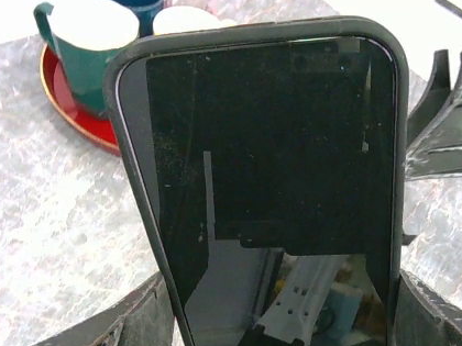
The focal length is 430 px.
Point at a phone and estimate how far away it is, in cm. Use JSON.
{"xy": [261, 137], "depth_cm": 11.2}
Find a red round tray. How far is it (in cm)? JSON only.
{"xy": [95, 130], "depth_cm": 50.5}
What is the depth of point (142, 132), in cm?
11.0
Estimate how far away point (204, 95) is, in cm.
10.6
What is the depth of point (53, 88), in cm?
50.8
